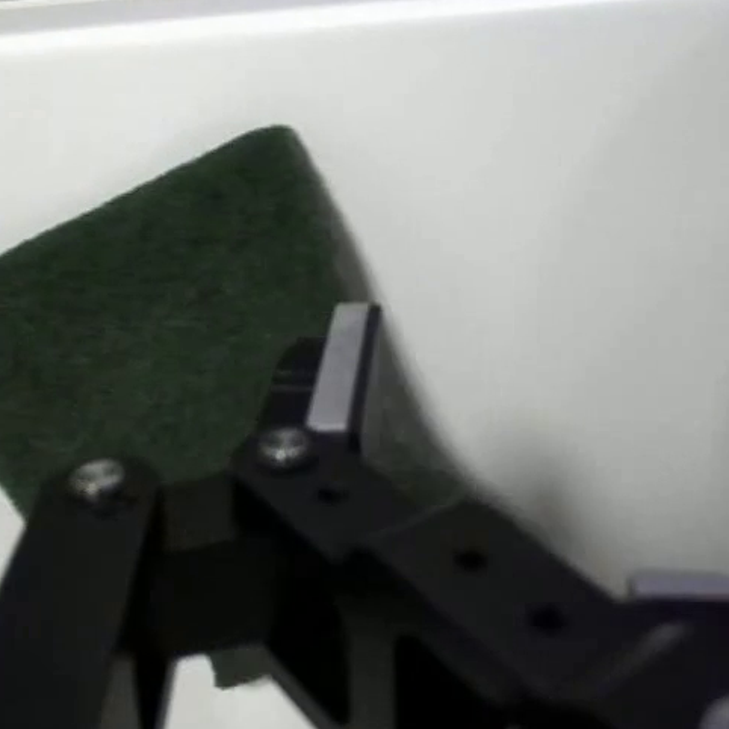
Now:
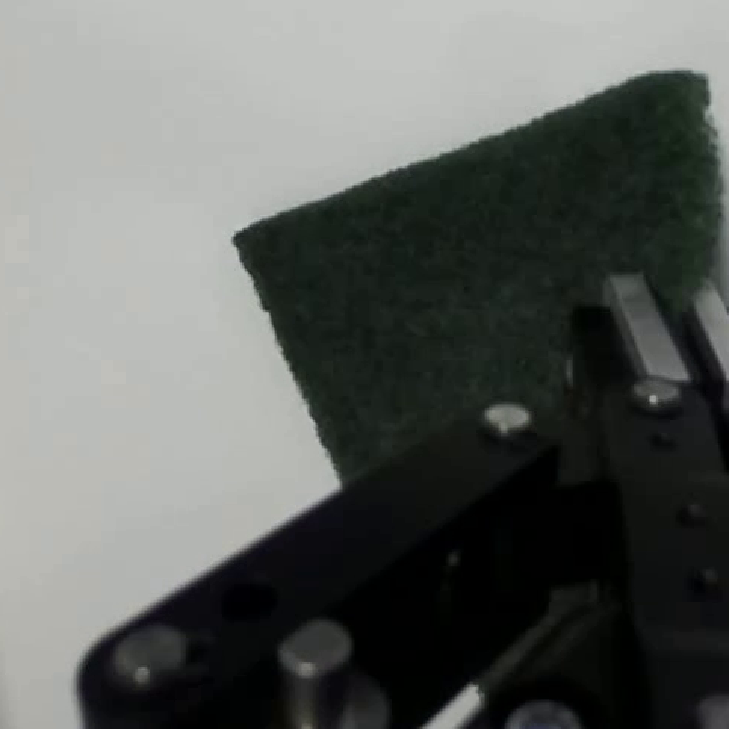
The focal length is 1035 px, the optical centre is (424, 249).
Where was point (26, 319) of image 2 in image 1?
out of view
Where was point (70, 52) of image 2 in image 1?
out of view
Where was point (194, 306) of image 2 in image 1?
out of view
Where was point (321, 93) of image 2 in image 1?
out of view
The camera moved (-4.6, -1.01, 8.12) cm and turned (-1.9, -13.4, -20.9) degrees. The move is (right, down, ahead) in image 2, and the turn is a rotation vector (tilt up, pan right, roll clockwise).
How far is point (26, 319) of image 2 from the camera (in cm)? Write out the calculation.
In image 1: out of view, so can't triangulate
Depth ≈ 29.9 cm
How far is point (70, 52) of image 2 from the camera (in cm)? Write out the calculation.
In image 1: out of view, so can't triangulate
Depth ≈ 24.9 cm
